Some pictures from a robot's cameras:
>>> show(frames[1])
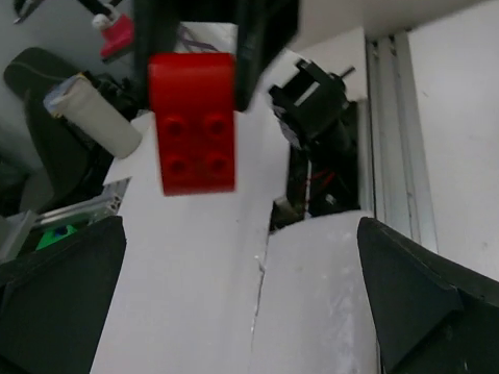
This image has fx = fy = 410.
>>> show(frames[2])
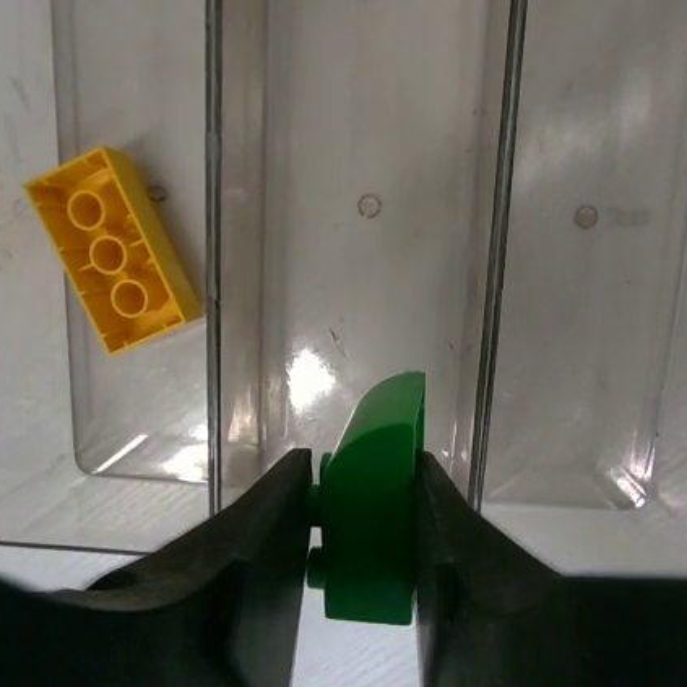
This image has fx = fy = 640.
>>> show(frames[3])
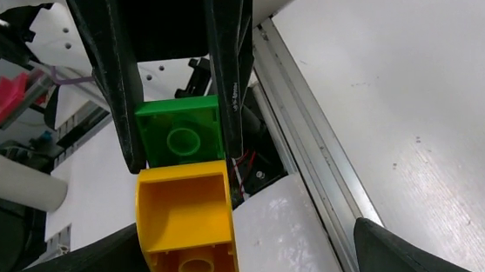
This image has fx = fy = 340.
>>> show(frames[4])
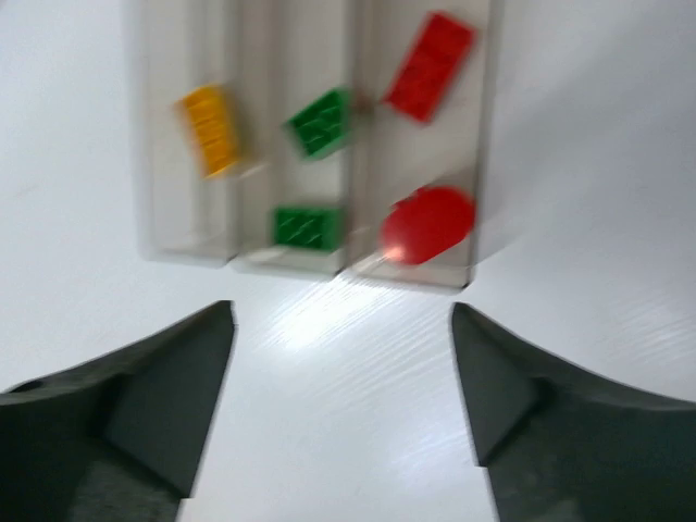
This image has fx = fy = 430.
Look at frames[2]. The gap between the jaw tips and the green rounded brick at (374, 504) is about 2.0 cm.
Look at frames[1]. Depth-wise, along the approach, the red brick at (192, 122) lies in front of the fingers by 3.7 cm.
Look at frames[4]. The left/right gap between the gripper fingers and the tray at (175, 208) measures 15.5 cm to the left.
